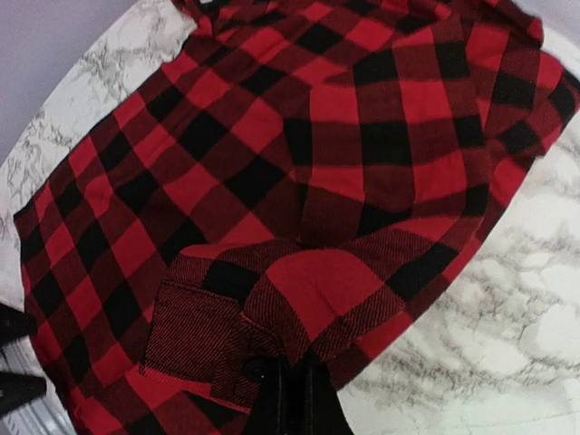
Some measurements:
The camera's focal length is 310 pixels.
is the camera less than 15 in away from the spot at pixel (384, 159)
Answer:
Yes.
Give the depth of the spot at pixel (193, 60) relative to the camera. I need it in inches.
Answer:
The camera is 12.7 in from the spot at pixel (193, 60).
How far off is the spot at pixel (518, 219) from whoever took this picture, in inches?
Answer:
About 7.9 in.
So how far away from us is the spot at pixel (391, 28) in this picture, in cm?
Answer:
Maybe 27.8 cm.
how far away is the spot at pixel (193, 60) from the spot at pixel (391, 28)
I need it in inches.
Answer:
It comes to 8.8 in.
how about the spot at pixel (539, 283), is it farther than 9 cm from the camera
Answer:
Yes.
